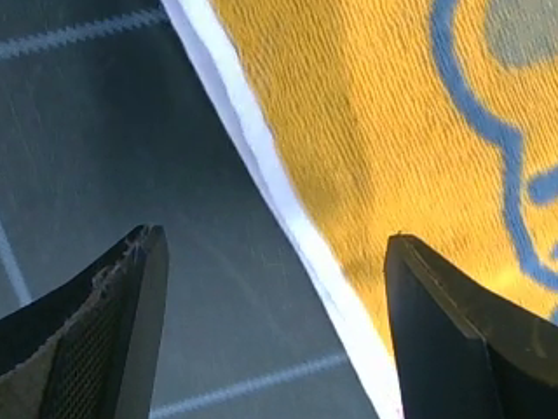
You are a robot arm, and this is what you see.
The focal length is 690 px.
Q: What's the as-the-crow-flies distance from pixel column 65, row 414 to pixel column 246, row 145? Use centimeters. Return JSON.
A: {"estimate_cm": 8.8}
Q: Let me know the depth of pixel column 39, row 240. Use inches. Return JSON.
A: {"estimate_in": 6.6}
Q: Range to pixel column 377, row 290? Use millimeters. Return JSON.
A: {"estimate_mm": 183}
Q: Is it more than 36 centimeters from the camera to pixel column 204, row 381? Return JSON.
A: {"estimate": false}
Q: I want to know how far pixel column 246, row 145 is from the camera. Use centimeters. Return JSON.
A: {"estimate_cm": 16.0}
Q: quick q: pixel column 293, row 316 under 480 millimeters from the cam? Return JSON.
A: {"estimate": true}
